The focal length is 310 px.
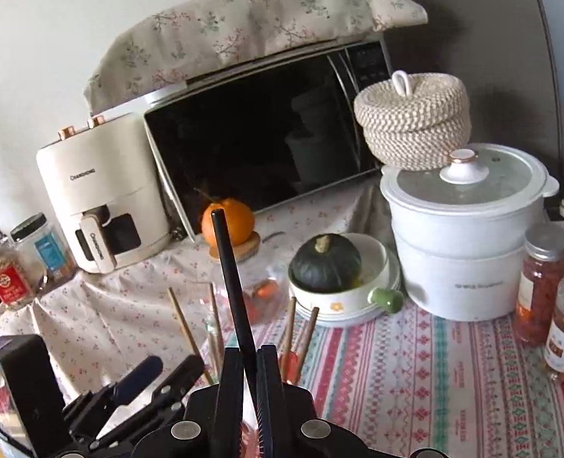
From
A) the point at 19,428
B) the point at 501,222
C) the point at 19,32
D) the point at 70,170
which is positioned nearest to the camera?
the point at 19,428

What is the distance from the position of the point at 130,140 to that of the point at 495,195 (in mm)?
638

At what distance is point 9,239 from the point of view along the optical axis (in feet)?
2.13

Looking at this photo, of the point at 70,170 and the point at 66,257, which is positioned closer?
the point at 70,170

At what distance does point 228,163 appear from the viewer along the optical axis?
633 millimetres

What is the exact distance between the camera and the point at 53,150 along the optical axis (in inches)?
23.44

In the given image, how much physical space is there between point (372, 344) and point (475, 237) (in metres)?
0.21

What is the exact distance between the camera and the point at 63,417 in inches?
5.49

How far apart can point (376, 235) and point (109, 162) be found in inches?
22.65

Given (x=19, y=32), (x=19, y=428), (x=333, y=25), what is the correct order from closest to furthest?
(x=19, y=428), (x=333, y=25), (x=19, y=32)

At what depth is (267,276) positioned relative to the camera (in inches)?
23.91

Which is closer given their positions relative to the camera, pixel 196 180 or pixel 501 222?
pixel 501 222

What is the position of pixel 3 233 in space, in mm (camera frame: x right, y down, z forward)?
(-815, -4, 843)

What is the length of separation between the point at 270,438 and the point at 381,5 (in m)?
0.68

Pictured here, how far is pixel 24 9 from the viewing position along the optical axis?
2.177ft

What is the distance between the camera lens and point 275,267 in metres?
0.59

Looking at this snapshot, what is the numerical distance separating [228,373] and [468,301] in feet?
1.36

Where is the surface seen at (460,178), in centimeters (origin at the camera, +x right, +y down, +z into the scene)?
(23.3, -6.9, 43.1)

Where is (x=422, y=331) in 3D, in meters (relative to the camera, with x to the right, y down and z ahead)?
(0.199, 0.139, 0.466)

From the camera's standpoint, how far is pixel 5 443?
0.418ft

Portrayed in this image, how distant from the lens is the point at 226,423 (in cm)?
7.9

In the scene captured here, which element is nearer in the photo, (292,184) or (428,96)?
(428,96)

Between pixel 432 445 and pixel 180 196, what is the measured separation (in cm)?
54.7
